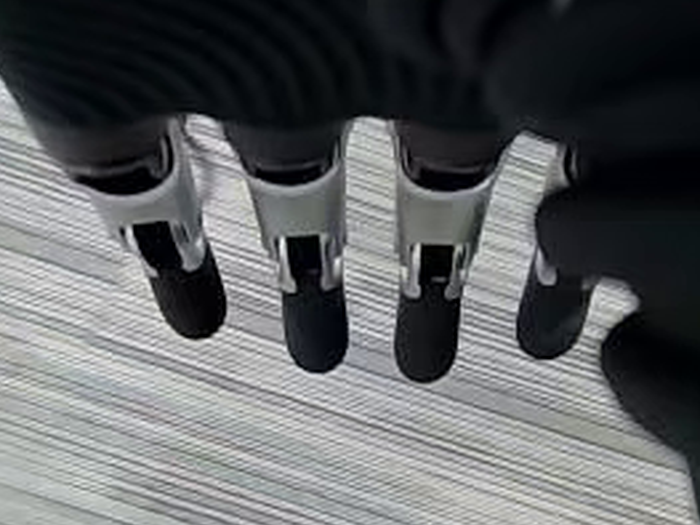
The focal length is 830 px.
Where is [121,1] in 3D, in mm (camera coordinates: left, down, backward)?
(19, -21, -79)

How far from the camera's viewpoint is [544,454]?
23.30 inches

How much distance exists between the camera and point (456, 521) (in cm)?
56.1

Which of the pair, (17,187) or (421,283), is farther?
(17,187)

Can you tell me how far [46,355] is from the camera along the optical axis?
23.75 inches

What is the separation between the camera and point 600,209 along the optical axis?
6.8 centimetres

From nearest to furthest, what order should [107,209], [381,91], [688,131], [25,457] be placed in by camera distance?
[688,131] → [381,91] → [107,209] → [25,457]

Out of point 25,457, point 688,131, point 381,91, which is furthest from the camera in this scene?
point 25,457

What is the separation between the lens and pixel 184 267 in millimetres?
160

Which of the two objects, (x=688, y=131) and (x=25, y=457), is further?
(x=25, y=457)

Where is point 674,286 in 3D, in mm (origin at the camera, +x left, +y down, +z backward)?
(-25, 2, -64)

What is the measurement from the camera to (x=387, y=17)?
0.071 metres

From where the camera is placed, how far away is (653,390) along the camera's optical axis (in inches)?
2.70

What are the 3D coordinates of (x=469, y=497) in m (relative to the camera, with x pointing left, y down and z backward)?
(-0.085, 0.165, -0.571)

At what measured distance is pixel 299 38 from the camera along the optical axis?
0.079 metres

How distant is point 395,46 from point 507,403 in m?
0.559

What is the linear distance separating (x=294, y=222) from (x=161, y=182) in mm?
33

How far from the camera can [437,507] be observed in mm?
564

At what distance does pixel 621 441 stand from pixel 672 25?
0.594 m

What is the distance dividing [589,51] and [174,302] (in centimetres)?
12.3

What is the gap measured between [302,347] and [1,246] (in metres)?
0.514

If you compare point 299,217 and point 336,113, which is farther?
point 299,217

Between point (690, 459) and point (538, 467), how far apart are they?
54.9 centimetres
